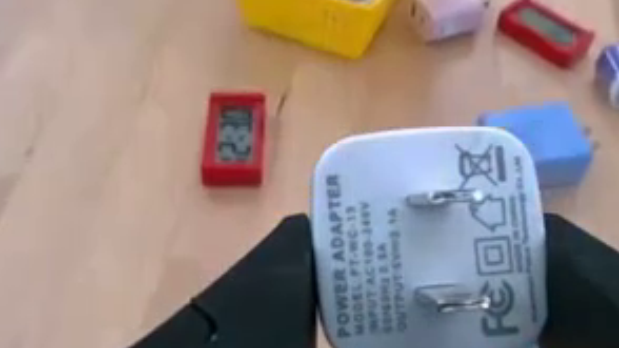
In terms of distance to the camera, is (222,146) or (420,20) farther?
(420,20)

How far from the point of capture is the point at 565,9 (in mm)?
513

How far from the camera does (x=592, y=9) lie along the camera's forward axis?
20.25 inches

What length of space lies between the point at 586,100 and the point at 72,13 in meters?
0.367

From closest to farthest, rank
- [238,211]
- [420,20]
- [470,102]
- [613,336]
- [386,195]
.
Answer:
[613,336] < [386,195] < [238,211] < [470,102] < [420,20]

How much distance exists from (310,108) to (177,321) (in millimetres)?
374

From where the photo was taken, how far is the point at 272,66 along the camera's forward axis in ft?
1.530

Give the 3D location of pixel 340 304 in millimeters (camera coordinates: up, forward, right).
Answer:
(-18, 95, 4)

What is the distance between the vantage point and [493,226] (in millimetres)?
94

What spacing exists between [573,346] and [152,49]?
0.428 m

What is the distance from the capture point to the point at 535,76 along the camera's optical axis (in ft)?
1.526

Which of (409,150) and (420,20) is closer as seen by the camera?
(409,150)

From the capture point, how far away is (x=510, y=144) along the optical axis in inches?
3.75

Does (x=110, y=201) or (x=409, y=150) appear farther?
(x=110, y=201)

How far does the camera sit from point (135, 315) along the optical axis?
0.351 metres

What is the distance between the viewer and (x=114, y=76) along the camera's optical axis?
458mm

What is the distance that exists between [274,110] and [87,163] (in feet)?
0.381

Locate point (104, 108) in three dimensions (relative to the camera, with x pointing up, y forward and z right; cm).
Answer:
(4.2, 44.0, -12.8)

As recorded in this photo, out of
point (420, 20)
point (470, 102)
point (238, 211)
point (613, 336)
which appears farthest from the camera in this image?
point (420, 20)

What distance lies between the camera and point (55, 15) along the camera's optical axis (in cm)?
49.6

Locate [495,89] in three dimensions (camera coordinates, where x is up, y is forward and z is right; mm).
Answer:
(58, 455, 128)

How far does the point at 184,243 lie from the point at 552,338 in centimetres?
30.2

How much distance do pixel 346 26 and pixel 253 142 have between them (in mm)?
102
